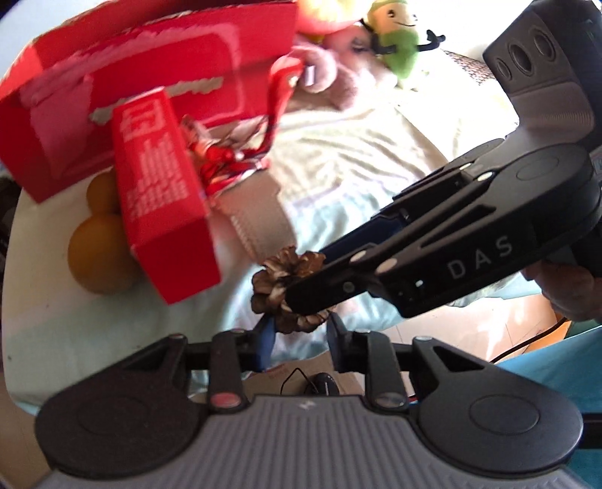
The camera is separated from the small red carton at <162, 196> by 11.9 cm.
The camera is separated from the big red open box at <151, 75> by 15.8 cm.
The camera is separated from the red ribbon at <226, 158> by 18.2 cm.
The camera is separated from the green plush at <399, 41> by 25.7 cm.
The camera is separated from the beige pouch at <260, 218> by 17.3 cm.
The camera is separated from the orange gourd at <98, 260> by 13.4 cm.
